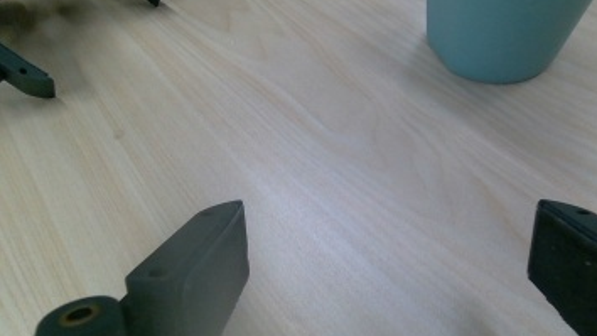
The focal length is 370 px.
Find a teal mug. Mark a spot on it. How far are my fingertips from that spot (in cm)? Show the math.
Where the fingertips would meet: pixel (384, 218), depth ~ 11.2 cm
Teal mug: pixel (498, 34), depth ~ 16.8 cm
Ahead = object depth - fingertip depth = 16.8 - 11.2 = 5.6 cm
Right of the fingertips ~ 5.7 cm
Down from the fingertips ~ -8.1 cm
Distance = sqrt(ahead**2 + right**2 + down**2) = sqrt(5.6**2 + 5.7**2 + (-8.1)**2) = 11.4 cm
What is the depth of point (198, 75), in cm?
20.9
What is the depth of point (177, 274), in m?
0.07
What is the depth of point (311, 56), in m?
0.21
